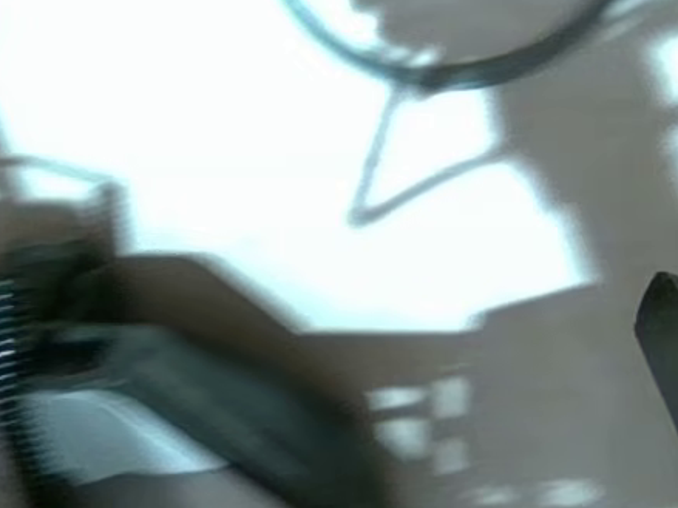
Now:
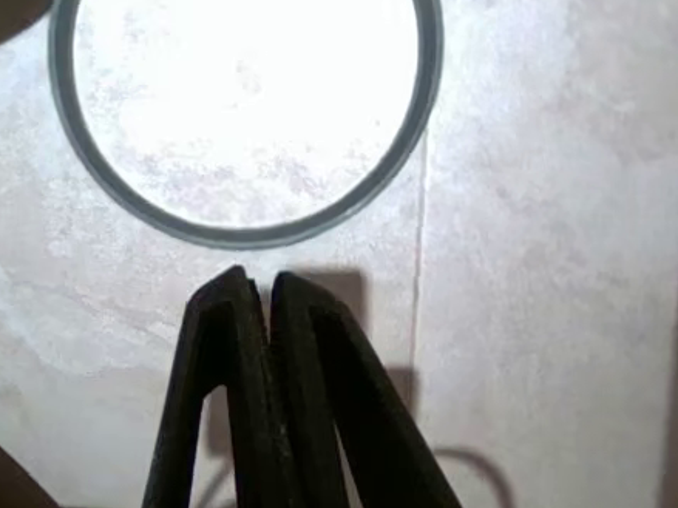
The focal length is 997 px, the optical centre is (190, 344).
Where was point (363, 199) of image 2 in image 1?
[598, 18]
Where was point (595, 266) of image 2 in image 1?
out of view
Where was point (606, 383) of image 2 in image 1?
out of view
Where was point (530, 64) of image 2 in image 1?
out of view
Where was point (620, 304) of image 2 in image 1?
out of view
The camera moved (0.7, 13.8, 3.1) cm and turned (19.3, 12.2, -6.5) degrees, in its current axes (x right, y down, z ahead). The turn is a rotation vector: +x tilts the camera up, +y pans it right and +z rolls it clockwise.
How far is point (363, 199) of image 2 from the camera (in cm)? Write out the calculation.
Match in image 1: (598, 18)
Lens distortion: small
Corrected for the turn = (598, 18) rotated by (-19.3, -12.2, 6.5) degrees = (366, 405)
Parallax in y = 405 - 199 = 206 px
Pixels from centre = 405 - 344 = 61 px
Depth = (focal length · move down - pixels from centre · move ahead) / parallax = (997 · 13.8 - 61 · 3.1) / 206 = (13758.6 - 189.1) / 206 = 13569.5 / 206 = 65.9 cm
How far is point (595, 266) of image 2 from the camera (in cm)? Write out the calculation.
Match in image 1: out of view, so can't triangulate
Depth by eye ≈ 66.3 cm
